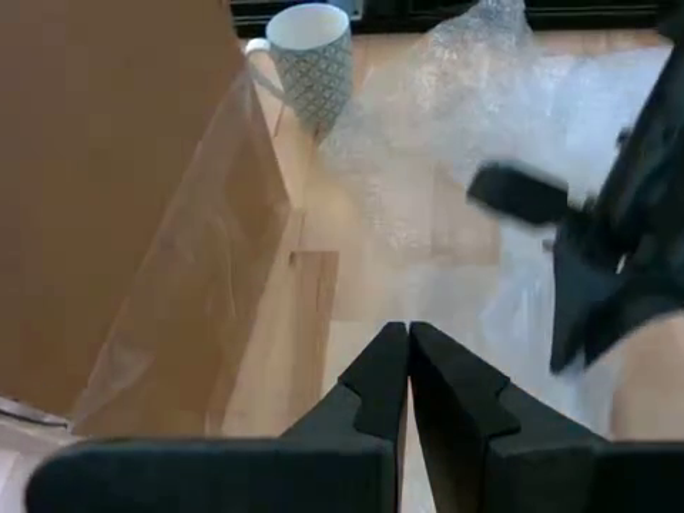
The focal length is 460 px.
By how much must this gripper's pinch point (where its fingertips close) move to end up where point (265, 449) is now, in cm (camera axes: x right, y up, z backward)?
(-2.2, 0.6, 7.4)

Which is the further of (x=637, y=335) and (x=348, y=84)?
(x=348, y=84)

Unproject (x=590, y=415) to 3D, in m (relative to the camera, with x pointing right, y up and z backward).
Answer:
(0.186, -0.119, -0.333)

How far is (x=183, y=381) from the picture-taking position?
11.86 inches

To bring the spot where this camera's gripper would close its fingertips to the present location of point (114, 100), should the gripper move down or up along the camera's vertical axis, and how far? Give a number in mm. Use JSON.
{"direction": "up", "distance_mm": 94}

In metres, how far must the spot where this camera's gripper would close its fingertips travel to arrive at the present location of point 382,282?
0.31

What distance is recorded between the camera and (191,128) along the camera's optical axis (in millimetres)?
288

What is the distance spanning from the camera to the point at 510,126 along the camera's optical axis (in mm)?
512

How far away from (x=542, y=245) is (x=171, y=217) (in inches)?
12.64

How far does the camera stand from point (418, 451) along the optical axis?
33.0 cm

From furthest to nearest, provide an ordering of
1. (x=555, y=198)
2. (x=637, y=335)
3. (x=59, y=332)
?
(x=637, y=335)
(x=555, y=198)
(x=59, y=332)

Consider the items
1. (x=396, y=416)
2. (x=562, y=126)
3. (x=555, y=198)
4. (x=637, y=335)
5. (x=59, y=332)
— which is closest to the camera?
(x=396, y=416)

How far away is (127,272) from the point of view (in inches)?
9.42

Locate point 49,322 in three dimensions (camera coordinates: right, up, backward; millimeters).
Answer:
(-120, -27, -194)

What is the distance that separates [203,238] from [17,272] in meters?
0.14

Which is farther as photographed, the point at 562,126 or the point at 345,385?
the point at 562,126

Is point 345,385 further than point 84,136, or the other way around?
point 84,136

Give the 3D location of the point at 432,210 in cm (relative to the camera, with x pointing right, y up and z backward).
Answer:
(9.1, 4.6, -45.9)

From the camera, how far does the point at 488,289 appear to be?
403 millimetres

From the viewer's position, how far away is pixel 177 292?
285mm

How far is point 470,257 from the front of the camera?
0.42m

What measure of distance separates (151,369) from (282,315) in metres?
0.16

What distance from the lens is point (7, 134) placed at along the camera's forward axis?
0.17 m

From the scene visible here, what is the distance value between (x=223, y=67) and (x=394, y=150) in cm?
23.8

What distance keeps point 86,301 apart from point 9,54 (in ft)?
0.33

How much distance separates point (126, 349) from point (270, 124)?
38.2cm

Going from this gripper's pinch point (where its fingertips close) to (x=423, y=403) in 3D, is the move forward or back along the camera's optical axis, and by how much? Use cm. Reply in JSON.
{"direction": "back", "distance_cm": 2.1}
